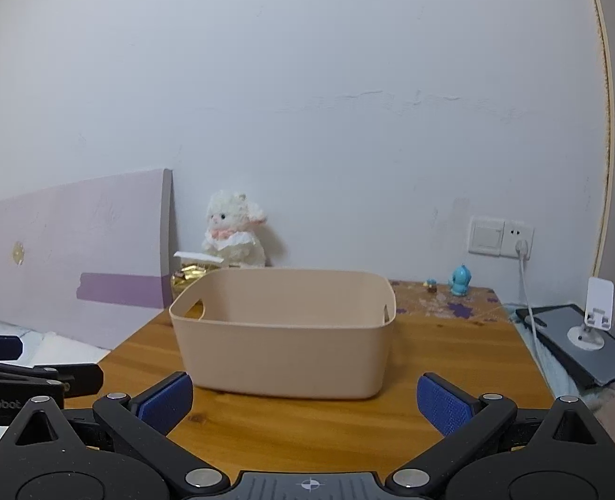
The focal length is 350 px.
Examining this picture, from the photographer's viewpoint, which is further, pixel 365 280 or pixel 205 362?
pixel 365 280

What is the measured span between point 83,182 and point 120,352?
2.310 feet

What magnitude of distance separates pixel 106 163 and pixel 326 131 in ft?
2.310

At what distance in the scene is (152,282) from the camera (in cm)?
92.3

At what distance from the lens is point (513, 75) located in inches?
26.99

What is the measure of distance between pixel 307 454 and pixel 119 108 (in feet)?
3.513

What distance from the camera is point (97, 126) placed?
961 millimetres

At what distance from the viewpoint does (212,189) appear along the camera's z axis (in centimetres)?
93.3

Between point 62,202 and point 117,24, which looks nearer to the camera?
point 117,24

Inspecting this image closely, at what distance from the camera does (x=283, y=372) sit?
0.417 m

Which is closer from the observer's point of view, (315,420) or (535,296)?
(315,420)

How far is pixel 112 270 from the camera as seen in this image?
37.62 inches

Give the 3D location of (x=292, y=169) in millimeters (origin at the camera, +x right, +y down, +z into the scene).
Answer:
(-36, -203, 874)

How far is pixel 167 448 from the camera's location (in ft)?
0.200

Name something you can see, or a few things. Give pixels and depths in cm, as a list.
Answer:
- white phone stand [595, 322]: 54.1 cm

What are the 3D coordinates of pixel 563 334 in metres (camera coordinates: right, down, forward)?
(0.588, 0.173, 0.636)

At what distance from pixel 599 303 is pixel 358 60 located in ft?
2.553

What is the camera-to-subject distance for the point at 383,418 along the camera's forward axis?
0.402 metres
